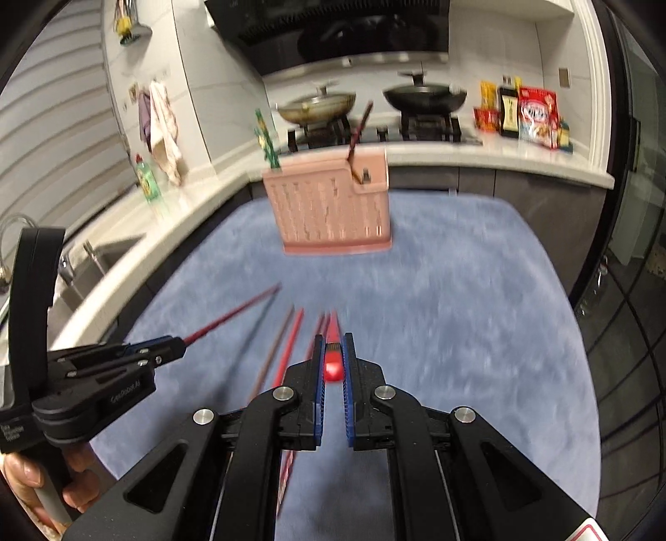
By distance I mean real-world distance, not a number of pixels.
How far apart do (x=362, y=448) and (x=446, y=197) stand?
0.57 m

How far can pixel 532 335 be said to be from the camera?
23.5 cm

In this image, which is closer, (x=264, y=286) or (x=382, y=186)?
(x=382, y=186)

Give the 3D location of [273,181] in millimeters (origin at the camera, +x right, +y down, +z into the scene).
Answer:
(-92, -147, 358)

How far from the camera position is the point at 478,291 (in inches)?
11.96

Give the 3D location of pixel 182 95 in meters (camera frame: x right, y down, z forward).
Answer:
(-0.531, -0.642, 0.606)

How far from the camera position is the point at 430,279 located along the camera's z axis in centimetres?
33.6

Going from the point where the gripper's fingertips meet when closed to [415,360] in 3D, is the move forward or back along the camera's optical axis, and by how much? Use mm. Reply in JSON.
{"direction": "forward", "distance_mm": 122}

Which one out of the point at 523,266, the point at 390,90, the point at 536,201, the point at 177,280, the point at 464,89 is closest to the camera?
the point at 523,266

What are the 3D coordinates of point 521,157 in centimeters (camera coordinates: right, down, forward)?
(54.4, -35.6, 54.1)

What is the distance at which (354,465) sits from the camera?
182 millimetres

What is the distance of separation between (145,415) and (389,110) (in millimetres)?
1366

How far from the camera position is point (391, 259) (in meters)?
0.38

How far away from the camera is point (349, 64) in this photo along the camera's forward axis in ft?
2.82

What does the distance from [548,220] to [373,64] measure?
1.00 m

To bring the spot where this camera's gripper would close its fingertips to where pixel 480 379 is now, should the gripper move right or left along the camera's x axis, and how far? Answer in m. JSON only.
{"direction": "right", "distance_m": 0.147}

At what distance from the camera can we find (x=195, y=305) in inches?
14.63

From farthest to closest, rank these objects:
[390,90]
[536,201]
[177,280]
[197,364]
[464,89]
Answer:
[464,89] > [390,90] > [536,201] > [177,280] > [197,364]

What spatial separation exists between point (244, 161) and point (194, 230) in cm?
45.4

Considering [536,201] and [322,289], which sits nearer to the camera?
[322,289]

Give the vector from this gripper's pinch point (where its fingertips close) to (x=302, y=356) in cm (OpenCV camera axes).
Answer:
(-3.7, 4.9, 15.0)

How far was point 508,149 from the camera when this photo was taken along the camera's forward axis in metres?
0.61

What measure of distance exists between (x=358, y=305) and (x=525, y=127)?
3.330 feet

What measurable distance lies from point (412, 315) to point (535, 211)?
2.352 feet

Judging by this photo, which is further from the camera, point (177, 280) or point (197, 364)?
point (177, 280)

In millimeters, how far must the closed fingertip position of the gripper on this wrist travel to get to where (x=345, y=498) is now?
150

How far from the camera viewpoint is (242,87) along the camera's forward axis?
0.86m
